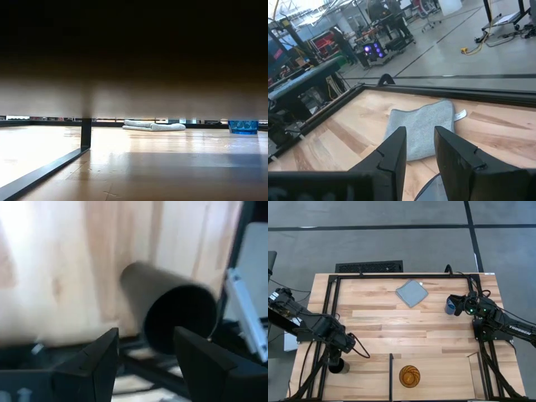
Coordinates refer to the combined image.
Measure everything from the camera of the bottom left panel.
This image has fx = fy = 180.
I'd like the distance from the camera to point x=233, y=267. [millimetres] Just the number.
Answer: 314
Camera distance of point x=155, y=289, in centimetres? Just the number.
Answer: 16.5
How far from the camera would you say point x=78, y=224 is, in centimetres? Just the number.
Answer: 22.1
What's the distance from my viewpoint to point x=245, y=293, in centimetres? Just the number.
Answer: 31.1
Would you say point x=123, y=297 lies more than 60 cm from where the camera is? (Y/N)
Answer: N.
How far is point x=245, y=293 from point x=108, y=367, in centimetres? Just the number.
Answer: 31.2
